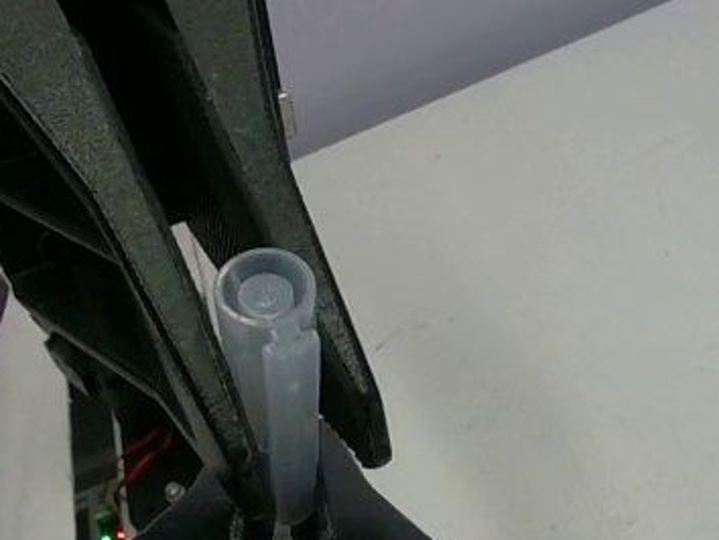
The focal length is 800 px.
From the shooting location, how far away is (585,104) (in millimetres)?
714

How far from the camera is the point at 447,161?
71.0cm

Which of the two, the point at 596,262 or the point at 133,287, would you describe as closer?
the point at 133,287

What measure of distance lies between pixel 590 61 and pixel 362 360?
28.26 inches

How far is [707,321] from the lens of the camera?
0.52 meters

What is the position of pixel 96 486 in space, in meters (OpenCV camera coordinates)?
(-0.187, 0.154, 0.546)

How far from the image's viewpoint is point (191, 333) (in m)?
0.09

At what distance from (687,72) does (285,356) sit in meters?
0.71

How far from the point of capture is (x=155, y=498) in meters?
0.52

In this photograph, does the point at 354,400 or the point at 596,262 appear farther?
the point at 596,262

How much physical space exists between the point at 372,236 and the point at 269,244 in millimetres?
567

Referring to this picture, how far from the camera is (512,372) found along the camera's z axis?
0.53m

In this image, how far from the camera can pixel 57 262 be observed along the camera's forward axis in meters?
0.14

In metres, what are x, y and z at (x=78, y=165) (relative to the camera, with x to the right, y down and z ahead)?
(-0.034, -0.013, 0.096)

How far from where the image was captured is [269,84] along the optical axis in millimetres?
108

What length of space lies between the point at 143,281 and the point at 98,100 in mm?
24

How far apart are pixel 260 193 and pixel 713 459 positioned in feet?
1.41

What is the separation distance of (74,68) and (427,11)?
0.71m

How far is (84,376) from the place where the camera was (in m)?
0.54

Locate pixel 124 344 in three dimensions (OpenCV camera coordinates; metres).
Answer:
(-0.036, 0.011, 0.120)

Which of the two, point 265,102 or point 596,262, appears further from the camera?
point 596,262

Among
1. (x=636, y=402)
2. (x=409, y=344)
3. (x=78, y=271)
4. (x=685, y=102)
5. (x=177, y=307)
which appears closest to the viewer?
(x=177, y=307)

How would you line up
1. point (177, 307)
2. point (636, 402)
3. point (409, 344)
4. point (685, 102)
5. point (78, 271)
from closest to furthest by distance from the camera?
point (177, 307), point (78, 271), point (636, 402), point (409, 344), point (685, 102)
